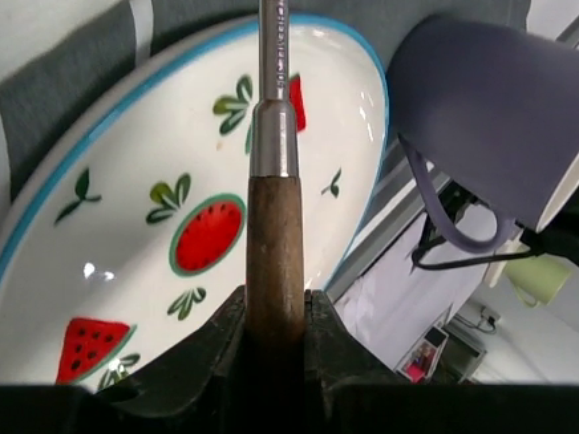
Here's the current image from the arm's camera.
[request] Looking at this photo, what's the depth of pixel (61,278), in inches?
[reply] 6.4 inches.
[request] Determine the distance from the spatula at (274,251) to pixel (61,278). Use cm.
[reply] 9.2 centimeters.
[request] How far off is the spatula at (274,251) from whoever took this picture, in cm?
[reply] 10.4 centimeters.
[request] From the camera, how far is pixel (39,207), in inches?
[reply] 5.0 inches.
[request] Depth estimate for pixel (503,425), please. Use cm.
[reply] 3.1 centimeters.
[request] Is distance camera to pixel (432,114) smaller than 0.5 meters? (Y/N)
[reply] Y.
